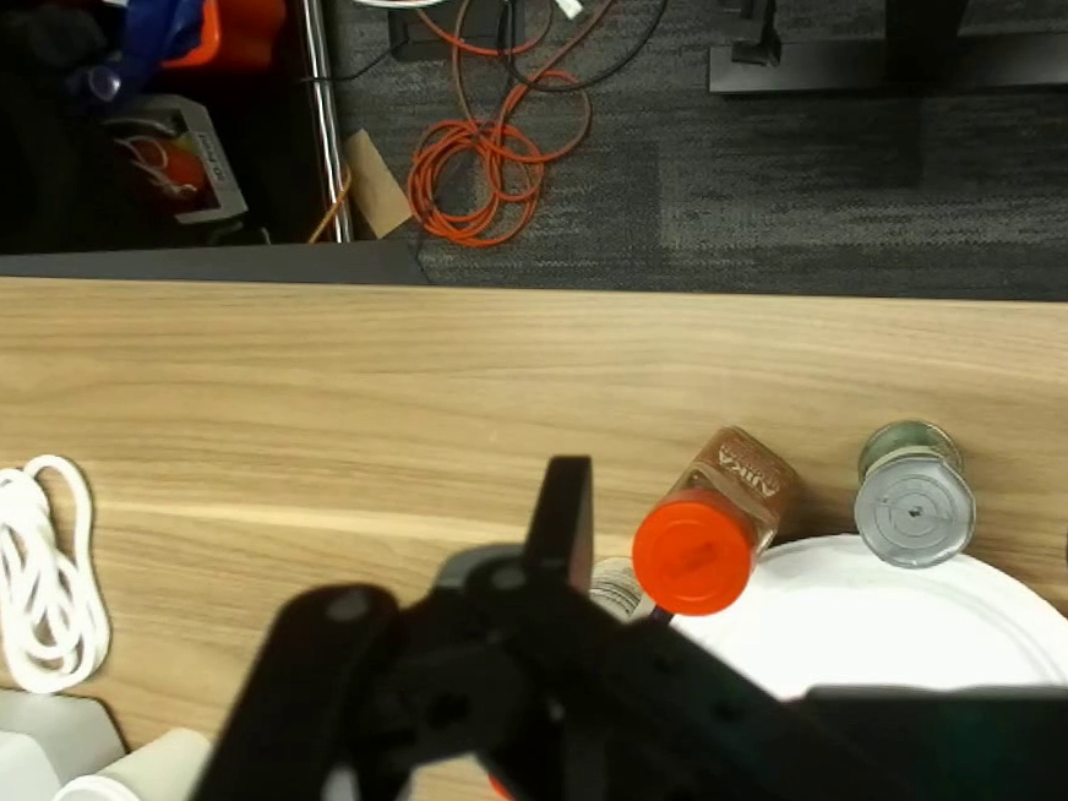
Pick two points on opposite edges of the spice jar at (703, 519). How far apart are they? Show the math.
Actual size ≈ 3.9 cm
Opposite edges: (668, 491), (754, 560)
Apparent size = √((754 − 668)² + (560 − 491)²) = 110 px
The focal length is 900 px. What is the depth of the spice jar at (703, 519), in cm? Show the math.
Depth = focal length × actual size / apparent size = 900 × 3.9 / 110 = 31.9 cm
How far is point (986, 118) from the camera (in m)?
1.343
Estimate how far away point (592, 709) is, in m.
0.090
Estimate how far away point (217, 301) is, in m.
0.478
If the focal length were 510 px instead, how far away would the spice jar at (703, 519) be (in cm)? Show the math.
Depth = focal length × actual size / apparent size = 510 × 3.9 / 110 = 18.1 cm
